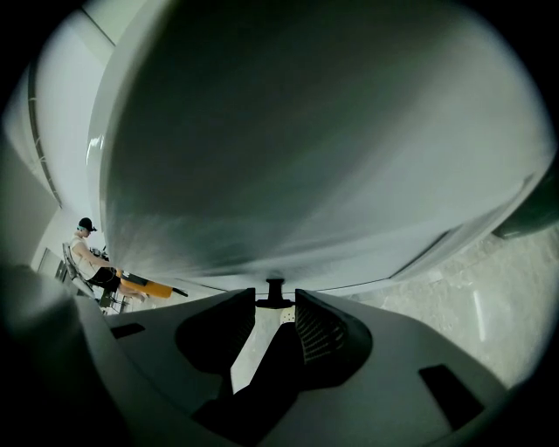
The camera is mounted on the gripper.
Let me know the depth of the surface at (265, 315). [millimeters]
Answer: About 584 mm
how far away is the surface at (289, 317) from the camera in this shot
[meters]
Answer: About 0.501 m
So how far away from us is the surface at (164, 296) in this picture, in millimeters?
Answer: About 780 mm
